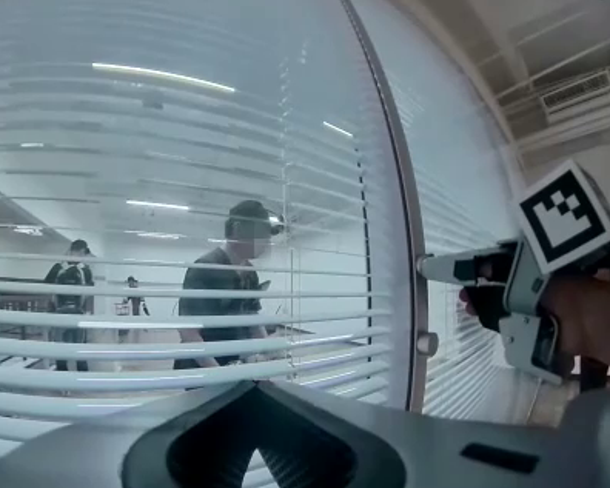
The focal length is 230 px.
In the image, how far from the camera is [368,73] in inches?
14.60

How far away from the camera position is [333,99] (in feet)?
0.983

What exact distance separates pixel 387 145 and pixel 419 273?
0.604 ft

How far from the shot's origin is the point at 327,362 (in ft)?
0.706

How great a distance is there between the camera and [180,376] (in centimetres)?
13.6

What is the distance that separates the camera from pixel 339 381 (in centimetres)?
21.6

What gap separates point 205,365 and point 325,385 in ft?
0.399

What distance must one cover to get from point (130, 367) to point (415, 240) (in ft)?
1.114

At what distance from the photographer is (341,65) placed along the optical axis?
1.086ft

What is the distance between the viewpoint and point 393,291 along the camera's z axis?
0.285 metres

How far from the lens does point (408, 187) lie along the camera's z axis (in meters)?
0.327

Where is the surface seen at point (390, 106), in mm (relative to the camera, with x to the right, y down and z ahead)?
(145, -223, 361)

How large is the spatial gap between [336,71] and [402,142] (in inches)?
5.64

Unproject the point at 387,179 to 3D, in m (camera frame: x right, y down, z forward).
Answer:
(0.113, -0.088, 0.319)

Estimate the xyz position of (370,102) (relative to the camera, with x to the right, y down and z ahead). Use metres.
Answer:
(0.107, -0.219, 0.344)

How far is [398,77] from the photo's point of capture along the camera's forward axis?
44.5 centimetres
